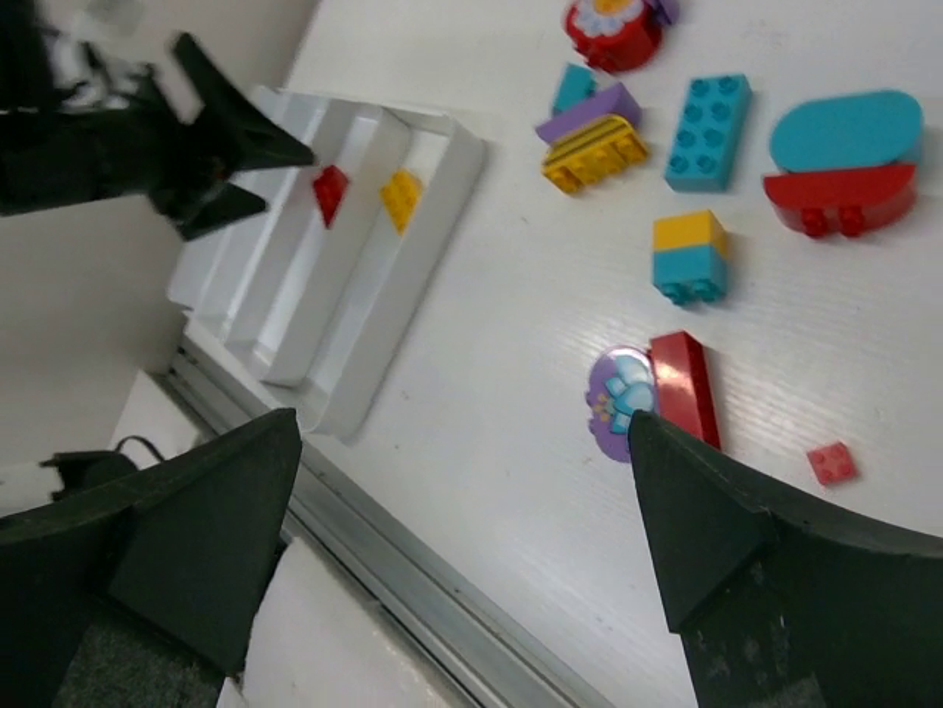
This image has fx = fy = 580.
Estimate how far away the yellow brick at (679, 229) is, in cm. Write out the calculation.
True span ≈ 4.0 cm
Edge pixels: (654, 227), (727, 235)
Span in pixels = sqrt((727 - 654)^2 + (235 - 227)^2) = 73 px
Depth = focal length * true span / span in pixels = 580 * 4.0 / 73 = 31.8 cm
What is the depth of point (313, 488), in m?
0.512
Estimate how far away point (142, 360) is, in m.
0.738
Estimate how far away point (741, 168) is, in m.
0.329
